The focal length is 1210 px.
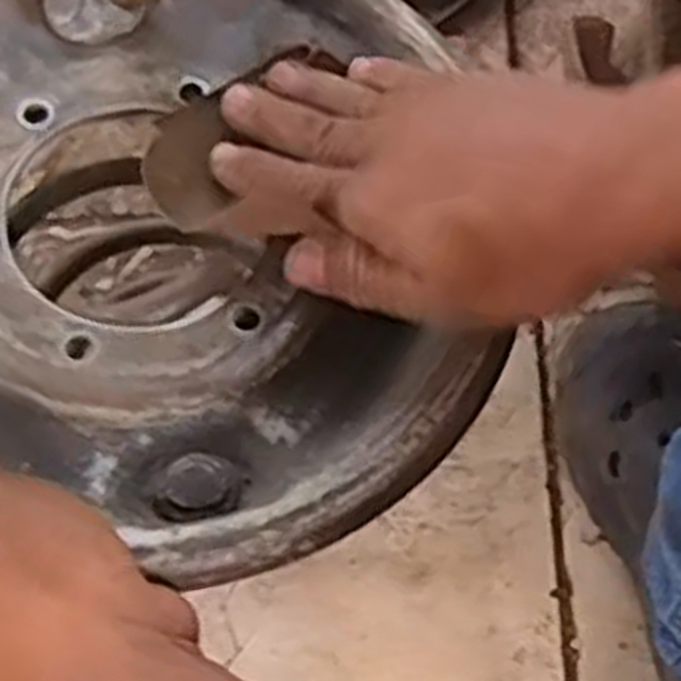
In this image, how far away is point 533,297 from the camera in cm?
37.1

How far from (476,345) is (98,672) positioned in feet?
0.55

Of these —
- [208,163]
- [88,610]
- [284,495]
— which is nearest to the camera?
[88,610]

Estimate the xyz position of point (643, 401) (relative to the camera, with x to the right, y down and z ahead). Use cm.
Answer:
(16.9, 3.4, 66.6)

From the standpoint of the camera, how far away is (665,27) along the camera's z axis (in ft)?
2.44

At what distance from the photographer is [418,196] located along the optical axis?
377mm

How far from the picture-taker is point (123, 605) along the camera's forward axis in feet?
1.09

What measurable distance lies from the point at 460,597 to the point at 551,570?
0.06m

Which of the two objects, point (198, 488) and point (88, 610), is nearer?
point (88, 610)

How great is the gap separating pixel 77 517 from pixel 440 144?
15.6 cm

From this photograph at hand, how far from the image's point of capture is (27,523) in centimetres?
33.5

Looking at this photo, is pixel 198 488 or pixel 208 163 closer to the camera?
pixel 198 488

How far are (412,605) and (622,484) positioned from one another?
0.14m

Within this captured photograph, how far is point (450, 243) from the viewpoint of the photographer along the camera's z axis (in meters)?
0.37

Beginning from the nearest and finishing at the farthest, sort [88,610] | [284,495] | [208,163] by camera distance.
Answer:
[88,610] → [284,495] → [208,163]

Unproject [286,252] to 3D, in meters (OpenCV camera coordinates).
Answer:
(-0.018, -0.030, 0.419)

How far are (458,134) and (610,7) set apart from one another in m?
0.49

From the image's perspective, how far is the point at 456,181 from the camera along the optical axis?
37.0 centimetres

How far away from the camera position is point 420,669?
0.68m

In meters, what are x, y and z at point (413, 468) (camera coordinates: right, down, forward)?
(0.024, 0.042, 0.391)

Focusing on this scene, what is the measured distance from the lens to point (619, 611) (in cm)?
68.3

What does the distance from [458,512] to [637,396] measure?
12.5 centimetres
